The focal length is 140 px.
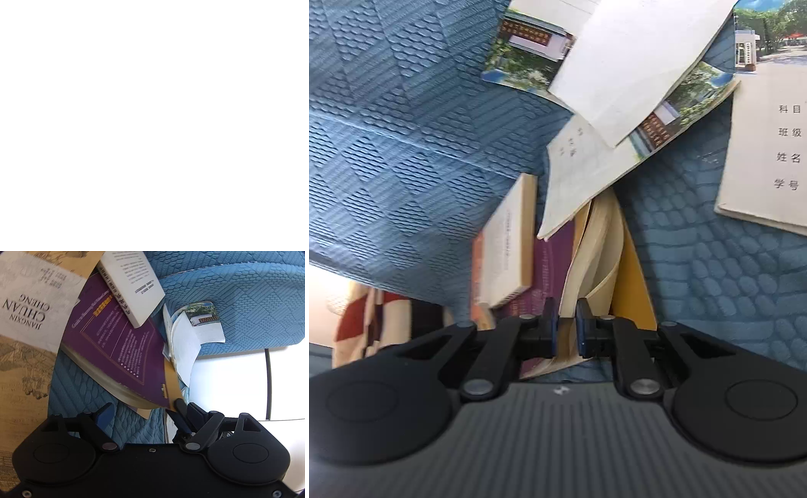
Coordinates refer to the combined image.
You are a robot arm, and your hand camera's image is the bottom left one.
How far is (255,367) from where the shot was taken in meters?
0.493

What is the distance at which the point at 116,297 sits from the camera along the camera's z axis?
0.488 ft

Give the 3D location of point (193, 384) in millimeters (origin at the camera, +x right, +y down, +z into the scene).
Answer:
(184, 48, 619)

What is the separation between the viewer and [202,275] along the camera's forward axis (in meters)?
0.236

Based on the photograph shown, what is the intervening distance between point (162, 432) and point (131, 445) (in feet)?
0.768

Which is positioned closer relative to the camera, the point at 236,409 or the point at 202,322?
the point at 202,322

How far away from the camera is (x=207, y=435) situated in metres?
0.070

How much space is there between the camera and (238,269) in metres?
0.192

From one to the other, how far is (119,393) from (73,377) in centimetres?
6.2

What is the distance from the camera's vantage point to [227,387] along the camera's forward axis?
1.770 ft

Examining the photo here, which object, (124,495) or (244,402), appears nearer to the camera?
(124,495)

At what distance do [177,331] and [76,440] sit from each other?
0.334 metres

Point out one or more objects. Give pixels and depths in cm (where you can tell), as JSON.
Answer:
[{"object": "white paperback", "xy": [133, 282], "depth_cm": 16.1}, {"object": "photo cover", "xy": [192, 330], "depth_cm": 42.3}, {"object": "purple book", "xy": [118, 349]}, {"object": "blue textured cushion", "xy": [237, 298], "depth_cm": 28.0}]

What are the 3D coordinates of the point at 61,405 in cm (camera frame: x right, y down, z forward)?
(-7.5, 2.7, 10.2)

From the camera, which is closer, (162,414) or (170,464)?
(170,464)

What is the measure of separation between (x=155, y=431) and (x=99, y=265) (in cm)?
26.8

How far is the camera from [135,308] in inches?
6.74

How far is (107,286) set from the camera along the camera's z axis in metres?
0.138
